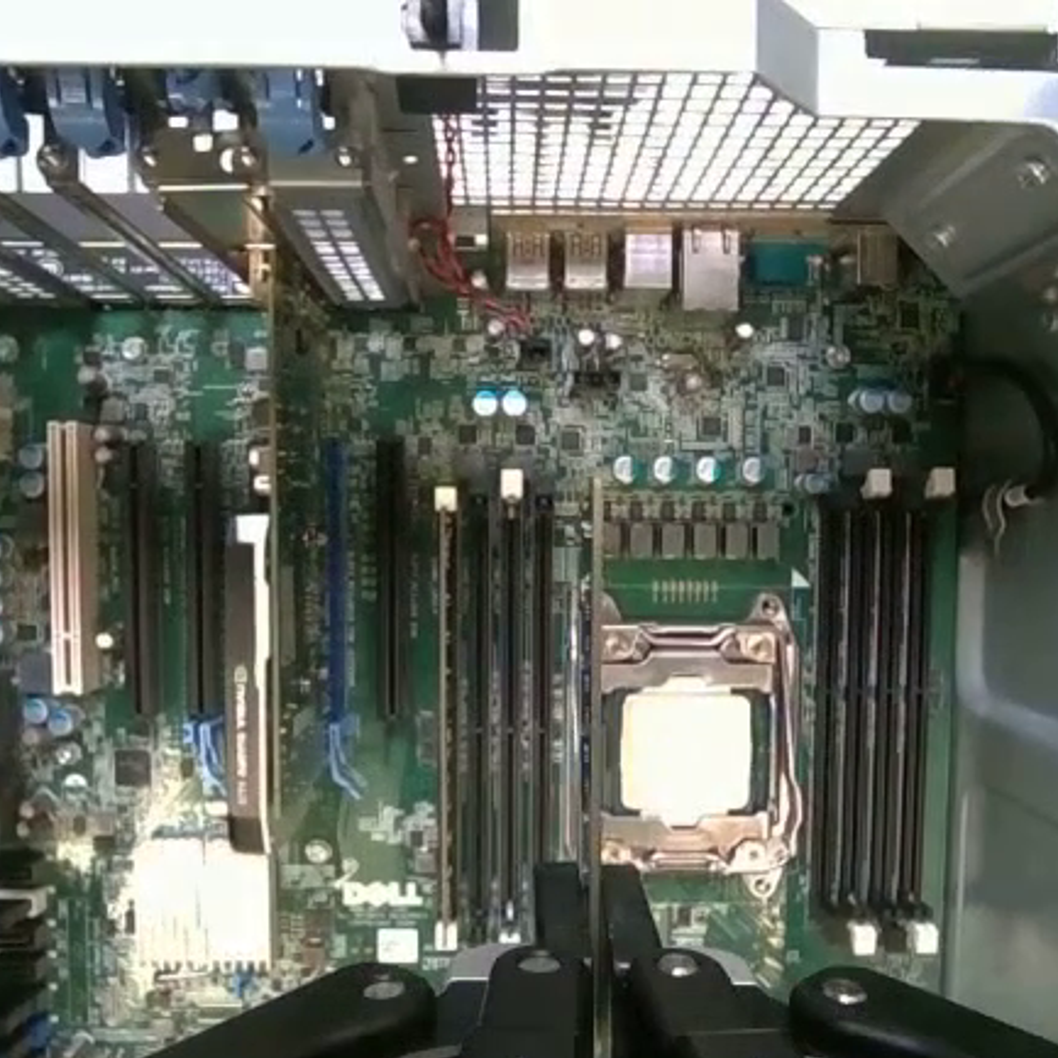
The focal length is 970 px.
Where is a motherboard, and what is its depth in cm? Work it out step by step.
Position in the image: (470, 599)
Edges: (21, 693), (952, 656)
Apparent span = √((952 - 21)² + (693 - 656)²) = 932 px
Actual span ≈ 30.6 cm
Depth = focal length · actual span / apparent span = 970 · 30.6 / 932 = 31.8 cm
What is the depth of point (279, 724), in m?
0.249
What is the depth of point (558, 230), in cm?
28.9
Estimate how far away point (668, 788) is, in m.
0.315
